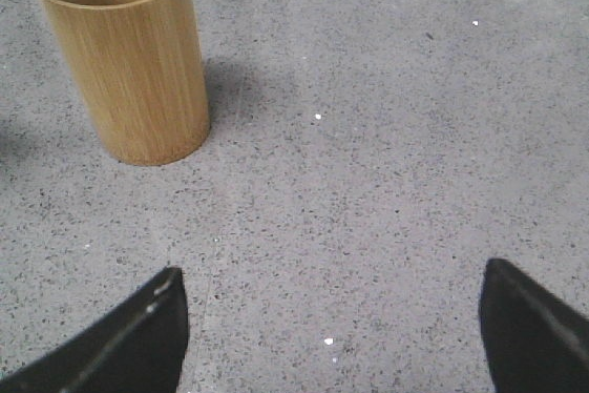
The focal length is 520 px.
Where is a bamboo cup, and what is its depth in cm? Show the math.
Position in the image: (124, 46)
Edges: (72, 74), (195, 19)
Size in pixels = √((195 − 72)² + (74 − 19)²) = 135 px
Real size ≈ 7.8 cm
Distance from the camera = focal length × real size / size in pixels = 520 × 7.8 / 135 = 30.0 cm
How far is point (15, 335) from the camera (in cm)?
28.2
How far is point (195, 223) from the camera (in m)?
0.335
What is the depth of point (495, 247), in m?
0.340
